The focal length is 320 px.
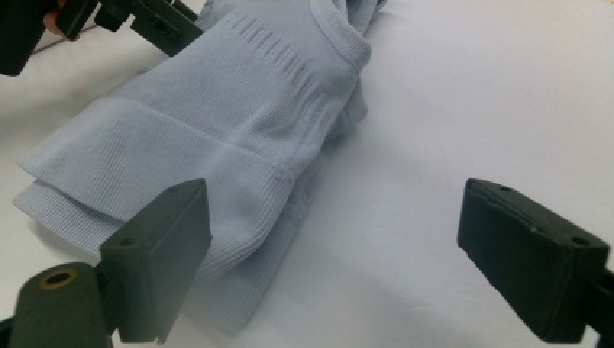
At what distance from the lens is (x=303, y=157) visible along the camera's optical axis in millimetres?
150

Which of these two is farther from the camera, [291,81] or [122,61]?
[122,61]

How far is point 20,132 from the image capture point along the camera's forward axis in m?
0.231

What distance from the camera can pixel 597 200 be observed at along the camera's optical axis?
15.6 centimetres

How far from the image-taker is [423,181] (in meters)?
0.172

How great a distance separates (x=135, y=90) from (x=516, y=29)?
11.61 inches

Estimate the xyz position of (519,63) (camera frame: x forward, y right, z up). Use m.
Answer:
(0.234, 0.159, 0.083)

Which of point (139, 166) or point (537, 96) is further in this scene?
point (537, 96)

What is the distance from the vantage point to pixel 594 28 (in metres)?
0.255

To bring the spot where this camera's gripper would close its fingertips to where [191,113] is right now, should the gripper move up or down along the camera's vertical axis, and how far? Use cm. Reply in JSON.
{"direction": "up", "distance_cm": 3.5}

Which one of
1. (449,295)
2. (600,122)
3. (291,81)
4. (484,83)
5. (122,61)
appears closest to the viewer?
(449,295)

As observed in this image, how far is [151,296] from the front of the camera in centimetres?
6.4

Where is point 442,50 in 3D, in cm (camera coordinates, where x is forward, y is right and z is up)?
(25.3, 11.0, 10.0)

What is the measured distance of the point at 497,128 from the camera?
0.193 meters

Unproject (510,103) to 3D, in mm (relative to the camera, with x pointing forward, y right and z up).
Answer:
(206, 135, 46)

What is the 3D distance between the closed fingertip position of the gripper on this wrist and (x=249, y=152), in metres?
0.051

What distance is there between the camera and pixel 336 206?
167mm

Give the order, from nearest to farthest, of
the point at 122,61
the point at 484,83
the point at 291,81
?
the point at 291,81 < the point at 484,83 < the point at 122,61

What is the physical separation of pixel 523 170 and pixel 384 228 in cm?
8.6

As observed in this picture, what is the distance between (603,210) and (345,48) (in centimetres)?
14.9

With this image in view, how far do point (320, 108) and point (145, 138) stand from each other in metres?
0.085

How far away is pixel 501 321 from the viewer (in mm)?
126

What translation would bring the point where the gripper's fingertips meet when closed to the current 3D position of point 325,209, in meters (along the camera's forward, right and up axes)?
(0.054, 0.001, -0.012)

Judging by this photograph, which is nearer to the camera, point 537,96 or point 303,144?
point 303,144

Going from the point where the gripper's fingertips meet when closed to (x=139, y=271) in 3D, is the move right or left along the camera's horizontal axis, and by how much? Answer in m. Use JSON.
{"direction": "left", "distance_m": 0.042}

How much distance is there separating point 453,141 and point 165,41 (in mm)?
183

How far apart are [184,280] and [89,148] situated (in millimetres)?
103
